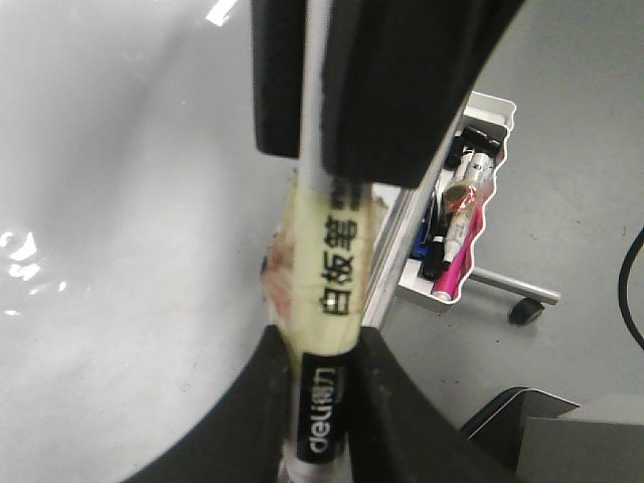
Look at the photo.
From the camera, how far is the spot at column 559, row 57?
[1] 57.3 inches [2] 29.5 inches
[1] 57.3 inches
Which of these is closer to the viewer: the spot at column 324, row 423 or the spot at column 143, row 390?
[1] the spot at column 143, row 390 [2] the spot at column 324, row 423
[2] the spot at column 324, row 423
Which has the larger distance to the camera, the spot at column 72, row 377 or the spot at column 454, row 54?
[1] the spot at column 72, row 377 [2] the spot at column 454, row 54
[1] the spot at column 72, row 377
In this photo, does the spot at column 70, row 412 lie less than 10 inches from the point the shot was taken from?
[1] Yes [2] No
[1] Yes
Find out if the spot at column 534, row 284 is farther than 60 inches from the camera
[1] No [2] Yes
[1] No
Please compute the straight-line distance between the spot at column 454, row 54 and the spot at column 559, row 57.
[1] 44.6 inches [2] 90.1 inches [3] 128.1 inches [4] 63.4 inches
[4] 63.4 inches
